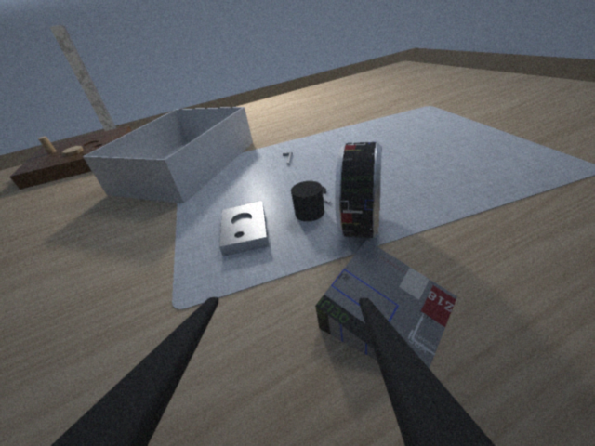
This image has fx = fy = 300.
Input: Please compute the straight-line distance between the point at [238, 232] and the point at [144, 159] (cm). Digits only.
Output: 16.4
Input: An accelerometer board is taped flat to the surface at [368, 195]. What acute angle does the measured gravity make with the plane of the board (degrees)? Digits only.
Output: 27
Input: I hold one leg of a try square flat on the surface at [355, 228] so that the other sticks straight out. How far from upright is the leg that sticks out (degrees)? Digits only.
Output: 73
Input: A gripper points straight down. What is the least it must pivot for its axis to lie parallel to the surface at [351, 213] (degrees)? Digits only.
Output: 6
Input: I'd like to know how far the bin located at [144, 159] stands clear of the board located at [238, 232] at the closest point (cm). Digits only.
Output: 7.7
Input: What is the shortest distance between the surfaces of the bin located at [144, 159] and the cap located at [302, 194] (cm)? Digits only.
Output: 15.3
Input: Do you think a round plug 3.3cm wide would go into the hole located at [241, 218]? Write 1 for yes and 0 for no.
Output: 0
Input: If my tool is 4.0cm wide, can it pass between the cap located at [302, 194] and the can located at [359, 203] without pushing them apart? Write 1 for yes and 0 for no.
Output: 0
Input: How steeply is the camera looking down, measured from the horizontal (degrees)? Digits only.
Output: 37
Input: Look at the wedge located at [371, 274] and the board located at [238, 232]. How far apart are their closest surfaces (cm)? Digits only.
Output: 9.1
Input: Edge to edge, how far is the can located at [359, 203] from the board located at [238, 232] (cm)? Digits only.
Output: 6.9
